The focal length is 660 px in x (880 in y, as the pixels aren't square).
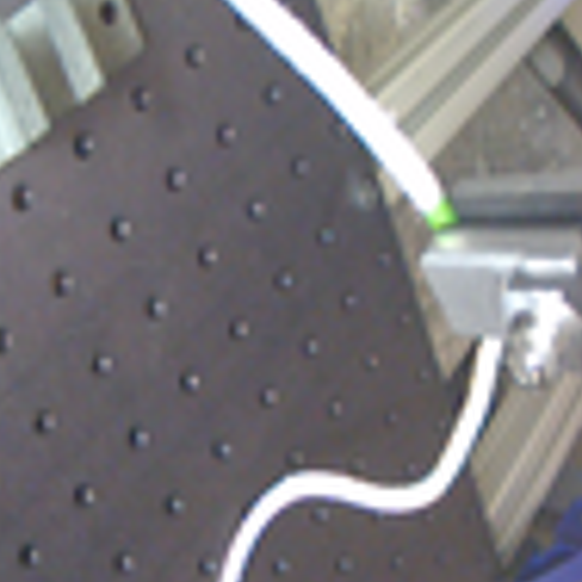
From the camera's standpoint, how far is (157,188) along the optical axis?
22.5cm

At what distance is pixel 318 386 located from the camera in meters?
0.270

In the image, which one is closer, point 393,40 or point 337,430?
point 337,430

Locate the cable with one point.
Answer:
[269,27]

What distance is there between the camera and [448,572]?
32.8 centimetres

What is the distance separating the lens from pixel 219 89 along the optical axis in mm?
237

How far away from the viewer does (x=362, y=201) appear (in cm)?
27.9

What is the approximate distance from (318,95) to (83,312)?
115 millimetres

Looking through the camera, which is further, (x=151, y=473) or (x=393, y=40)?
(x=393, y=40)

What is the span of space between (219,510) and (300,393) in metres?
0.048

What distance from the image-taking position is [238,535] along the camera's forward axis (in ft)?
0.809

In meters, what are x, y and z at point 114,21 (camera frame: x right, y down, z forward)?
(-0.061, -0.069, 0.214)

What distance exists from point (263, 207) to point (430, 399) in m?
0.116

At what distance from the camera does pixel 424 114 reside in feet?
1.065

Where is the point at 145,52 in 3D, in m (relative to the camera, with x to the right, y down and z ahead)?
(-0.051, -0.062, 0.219)

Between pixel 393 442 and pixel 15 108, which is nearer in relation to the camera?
pixel 15 108

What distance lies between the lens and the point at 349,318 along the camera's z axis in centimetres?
27.8

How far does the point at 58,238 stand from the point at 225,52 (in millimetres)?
81
